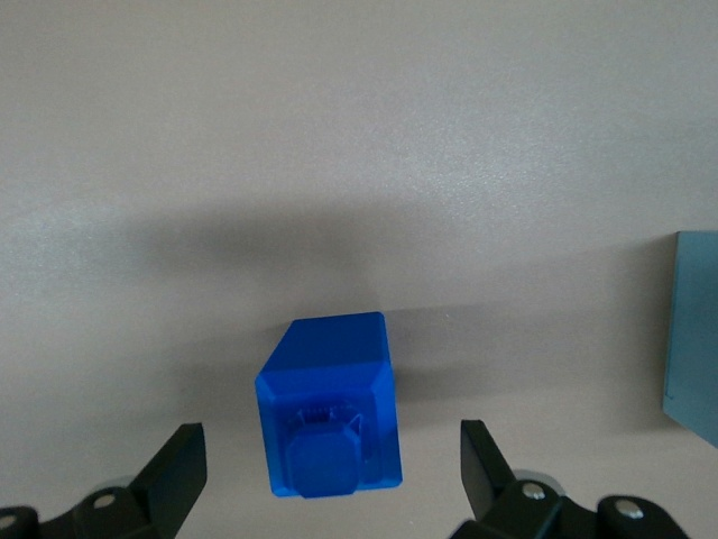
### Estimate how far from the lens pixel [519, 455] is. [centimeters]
22.2

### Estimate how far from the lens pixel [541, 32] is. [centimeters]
19.4

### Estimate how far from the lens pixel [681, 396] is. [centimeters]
19.9

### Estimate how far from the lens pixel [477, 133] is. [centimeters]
20.0

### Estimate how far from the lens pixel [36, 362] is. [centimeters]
21.6

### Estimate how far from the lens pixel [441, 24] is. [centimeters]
19.3

